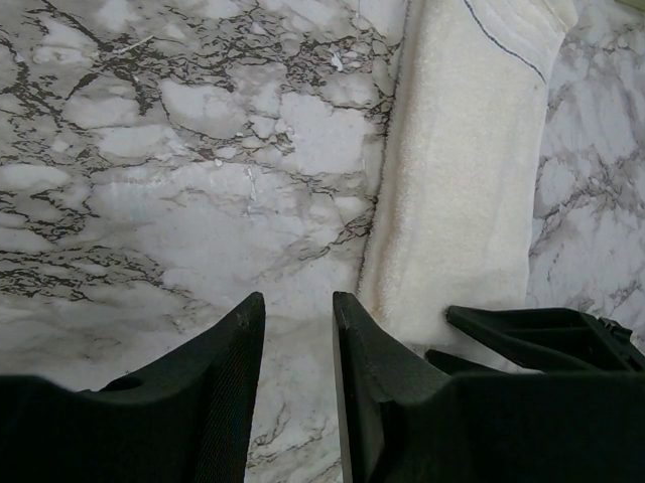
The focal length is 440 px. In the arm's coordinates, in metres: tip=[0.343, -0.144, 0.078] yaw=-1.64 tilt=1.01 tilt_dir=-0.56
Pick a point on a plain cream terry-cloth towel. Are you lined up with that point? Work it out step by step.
Plain cream terry-cloth towel: pixel (447, 251)
Spot straight below the gripper: (215, 283)
Gap right in the picture ≈ 0.153 m
Gap up in the picture ≈ 0.012 m
Picture right, in the arm's axes = (cos(yaw), sin(yaw)) = (cos(-1.64), sin(-1.64)) = (-0.069, -0.998)
Picture up, in the arm's axes = (-sin(yaw), cos(yaw)) = (0.998, -0.069)
Move = gap right * picture right + gap up * picture up = 0.153 * (-0.069, -0.998) + 0.012 * (0.998, -0.069) = (0.001, -0.154) m
Target = tip + move = (0.343, -0.144) + (0.001, -0.154) = (0.344, -0.298) m
Length of the move = sqrt(0.001^2 + (-0.154)^2) = 0.154 m
Lined up (within 0.02 m)? 0.154 >= 0.02, so no
